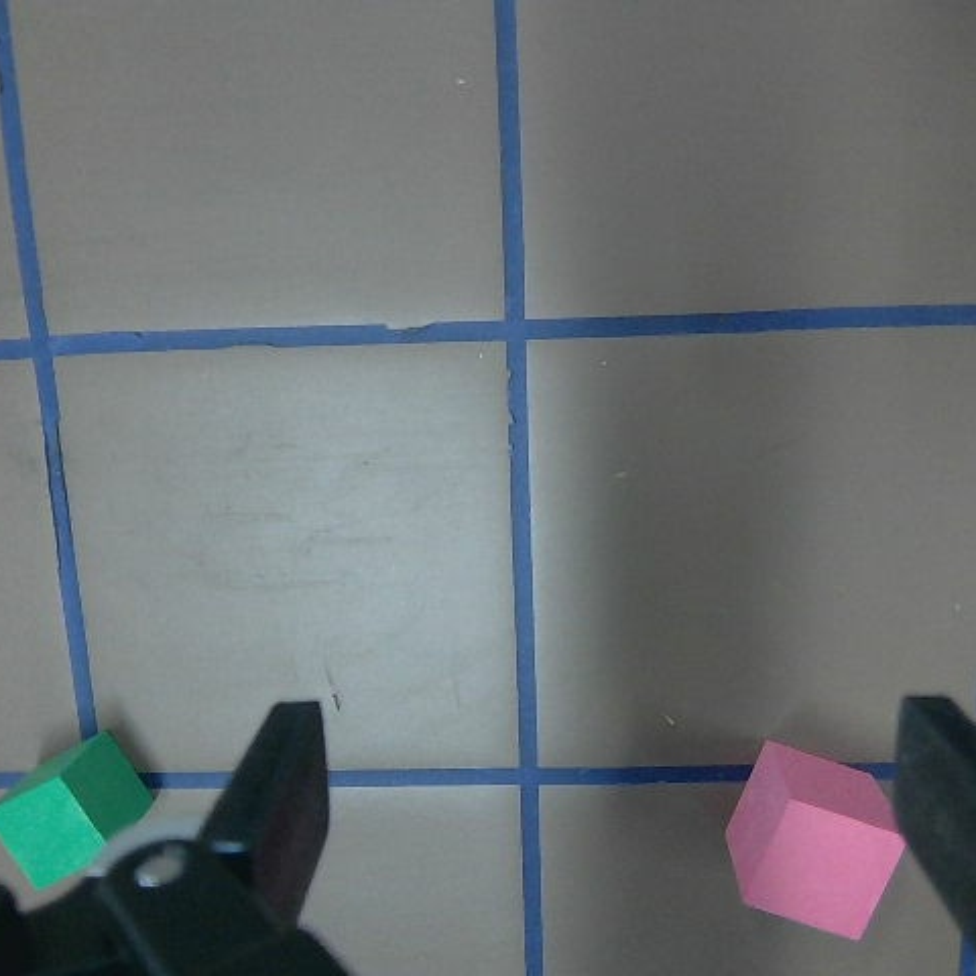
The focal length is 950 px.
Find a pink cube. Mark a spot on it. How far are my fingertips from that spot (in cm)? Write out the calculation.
Where the fingertips would meet: pixel (609, 716), depth ≈ 15.9 cm
Pink cube: pixel (810, 838), depth ≈ 44.4 cm
Forward = object depth - fingertip depth = 44.4 - 15.9 = 28.5 cm
Right of the fingertips ≈ 11.4 cm
Down from the fingertips ≈ 12.6 cm
Distance = √(forward² + right² + down²) = √(28.5² + 11.4² + 12.6²) = 33.2 cm
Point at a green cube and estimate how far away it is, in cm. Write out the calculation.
Location: (68, 808)
Edges: (41, 768), (101, 850)
Span in pixels = √((101 - 41)² + (850 - 768)²) = 102 px
Actual span ≈ 5.1 cm
Depth = focal length · actual span / span in pixels = 950 · 5.1 / 102 = 47.5 cm
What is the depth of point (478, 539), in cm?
48.7
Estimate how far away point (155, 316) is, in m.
0.471
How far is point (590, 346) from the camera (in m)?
0.466
